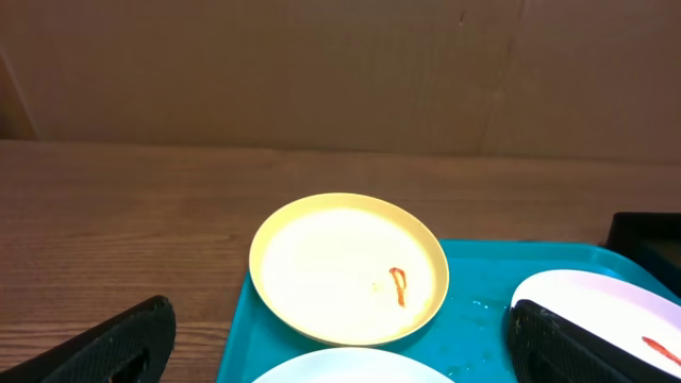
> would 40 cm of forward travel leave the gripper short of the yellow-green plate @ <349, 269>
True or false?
false
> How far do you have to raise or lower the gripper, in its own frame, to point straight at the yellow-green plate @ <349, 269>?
down by 14.6 cm
